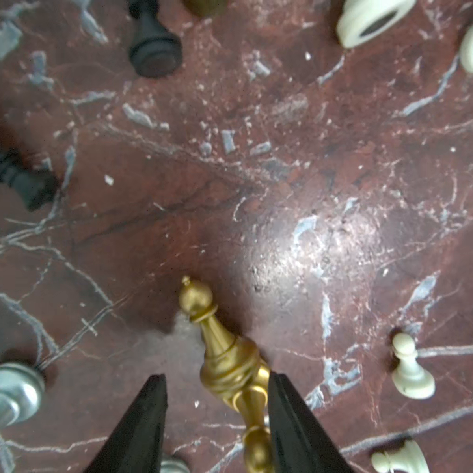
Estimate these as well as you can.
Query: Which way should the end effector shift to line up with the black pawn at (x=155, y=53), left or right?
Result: left
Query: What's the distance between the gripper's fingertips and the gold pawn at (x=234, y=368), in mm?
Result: 9
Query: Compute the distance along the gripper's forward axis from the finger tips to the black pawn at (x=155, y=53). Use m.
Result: 0.024
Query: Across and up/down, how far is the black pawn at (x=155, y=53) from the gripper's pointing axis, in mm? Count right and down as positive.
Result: -17, -97
